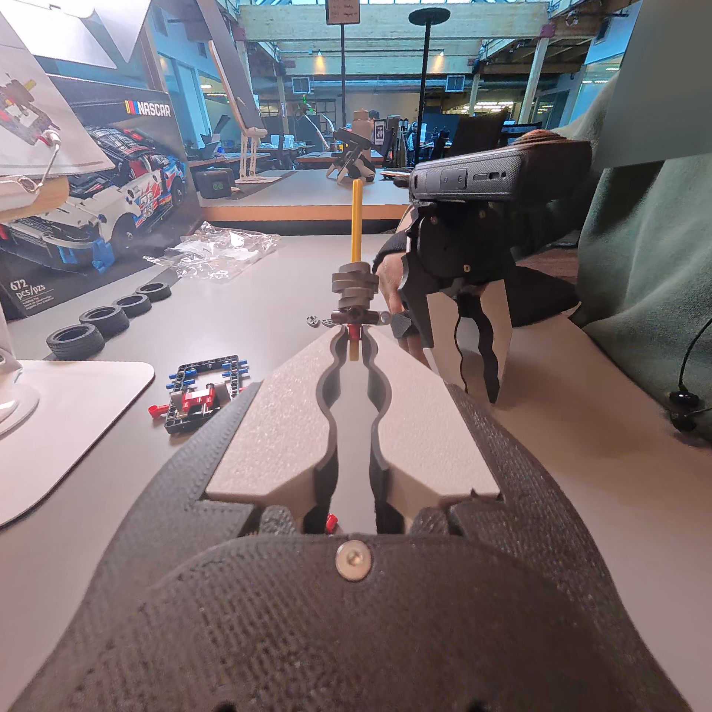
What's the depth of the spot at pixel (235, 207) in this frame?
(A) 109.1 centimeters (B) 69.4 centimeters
B
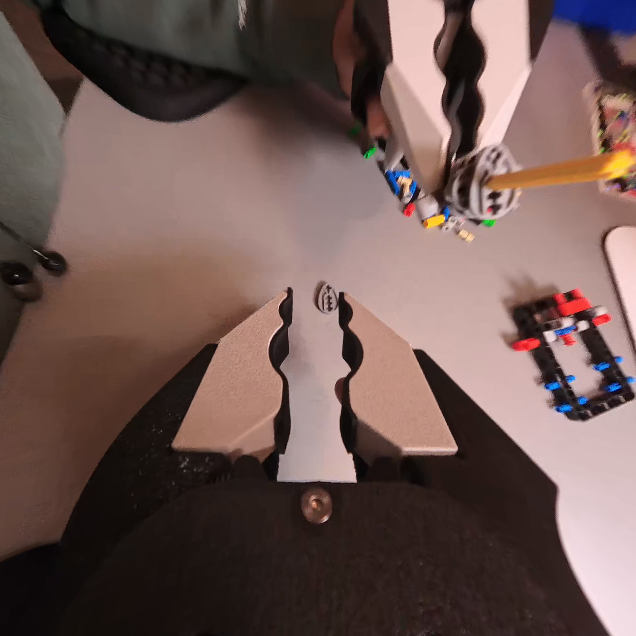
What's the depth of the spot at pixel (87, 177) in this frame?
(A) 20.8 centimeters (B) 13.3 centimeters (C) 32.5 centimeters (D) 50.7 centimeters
A
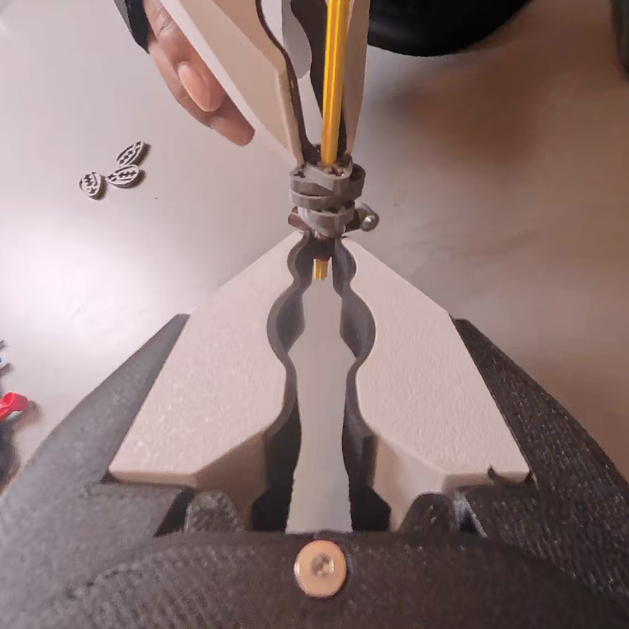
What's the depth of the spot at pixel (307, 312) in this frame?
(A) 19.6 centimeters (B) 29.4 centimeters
A
